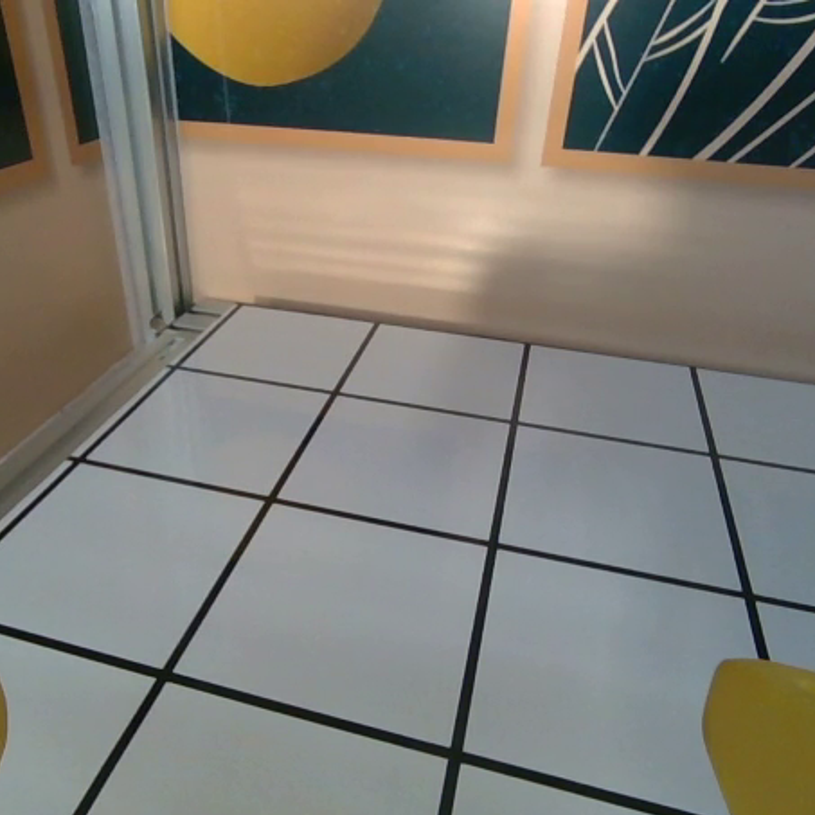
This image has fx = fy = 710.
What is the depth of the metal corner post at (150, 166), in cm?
50.4
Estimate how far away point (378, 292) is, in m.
0.508
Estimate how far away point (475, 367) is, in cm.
43.1
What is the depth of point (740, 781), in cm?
8.7
